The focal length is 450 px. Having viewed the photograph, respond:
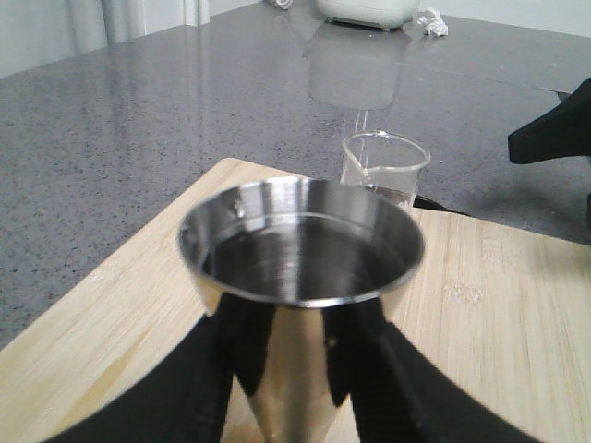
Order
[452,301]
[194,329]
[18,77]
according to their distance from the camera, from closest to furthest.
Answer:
[194,329], [452,301], [18,77]

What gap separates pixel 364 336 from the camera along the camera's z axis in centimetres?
8.2

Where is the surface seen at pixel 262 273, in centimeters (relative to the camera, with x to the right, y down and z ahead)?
(-0.8, 1.7, 11.0)

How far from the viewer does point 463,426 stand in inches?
2.59

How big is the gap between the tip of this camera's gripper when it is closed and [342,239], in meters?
0.029

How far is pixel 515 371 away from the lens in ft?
0.693

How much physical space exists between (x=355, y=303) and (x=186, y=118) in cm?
42.6

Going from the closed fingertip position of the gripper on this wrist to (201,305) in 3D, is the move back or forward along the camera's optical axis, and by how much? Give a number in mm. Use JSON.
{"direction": "forward", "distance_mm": 110}

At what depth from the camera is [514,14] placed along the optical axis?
117.0 cm

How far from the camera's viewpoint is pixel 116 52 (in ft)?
2.087

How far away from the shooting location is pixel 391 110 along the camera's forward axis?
1.805ft

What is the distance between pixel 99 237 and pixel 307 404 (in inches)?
9.24

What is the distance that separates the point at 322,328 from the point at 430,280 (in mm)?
203

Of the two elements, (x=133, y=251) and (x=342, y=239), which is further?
(x=133, y=251)

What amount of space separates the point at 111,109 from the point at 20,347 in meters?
0.321

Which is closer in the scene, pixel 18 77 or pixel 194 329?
pixel 194 329

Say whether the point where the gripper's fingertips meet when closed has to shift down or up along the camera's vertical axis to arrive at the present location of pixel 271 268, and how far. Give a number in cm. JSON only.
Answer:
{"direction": "up", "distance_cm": 1.7}

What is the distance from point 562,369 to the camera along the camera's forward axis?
0.215 m

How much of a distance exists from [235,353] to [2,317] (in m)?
0.199

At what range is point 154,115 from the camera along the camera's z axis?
465 mm

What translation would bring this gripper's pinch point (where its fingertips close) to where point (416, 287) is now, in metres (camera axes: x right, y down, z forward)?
(0.067, 0.014, 0.137)

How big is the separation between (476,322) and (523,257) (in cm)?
7.8

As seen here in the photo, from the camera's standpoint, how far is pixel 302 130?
0.471 meters

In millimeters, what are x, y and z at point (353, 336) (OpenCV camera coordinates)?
(10, 23, 78)

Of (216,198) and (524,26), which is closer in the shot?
(216,198)

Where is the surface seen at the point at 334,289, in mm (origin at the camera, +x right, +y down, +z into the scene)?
(9, 20, 106)

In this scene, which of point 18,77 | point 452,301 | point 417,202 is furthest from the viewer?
point 18,77
